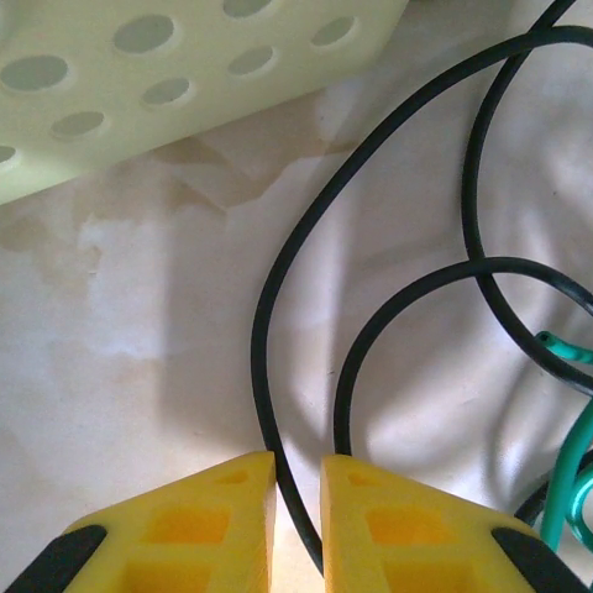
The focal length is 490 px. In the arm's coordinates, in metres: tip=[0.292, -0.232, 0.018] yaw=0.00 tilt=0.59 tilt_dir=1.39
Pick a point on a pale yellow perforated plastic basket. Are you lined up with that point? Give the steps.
Pale yellow perforated plastic basket: pixel (32, 93)
Going straight down, the gripper lands at: (295, 472)
Offset right in the image ≈ -0.040 m
Offset up in the image ≈ 0.057 m
Image right, in the arm's axes = (cos(yaw), sin(yaw)) = (cos(0.00), sin(0.00)) = (1.000, 0.000)
Image up, in the arm's axes = (-sin(yaw), cos(yaw)) = (0.000, 1.000)
Move = offset right × image right + offset up × image up = -0.040 × (1.000, 0.000) + 0.057 × (0.000, 1.000) = (-0.040, 0.057) m
New position = tip + move = (0.292, -0.232) + (-0.040, 0.057) = (0.252, -0.175) m
Length of the move = √((-0.040)² + 0.057²) = 0.070 m
Lined up (within 0.02 m)? 0.070 ≥ 0.02, so no
